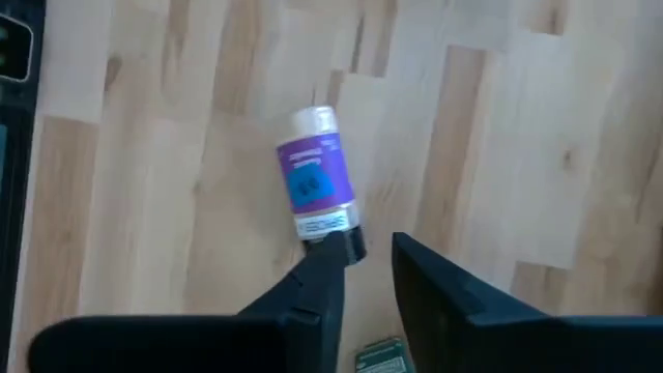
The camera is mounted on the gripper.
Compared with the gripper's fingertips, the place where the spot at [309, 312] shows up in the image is lower.
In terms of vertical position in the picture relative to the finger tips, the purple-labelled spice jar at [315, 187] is further up.
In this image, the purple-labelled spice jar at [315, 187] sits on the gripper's left.
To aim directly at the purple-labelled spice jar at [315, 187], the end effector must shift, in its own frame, down.
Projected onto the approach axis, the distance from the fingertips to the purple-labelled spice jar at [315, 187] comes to 11.2 cm.
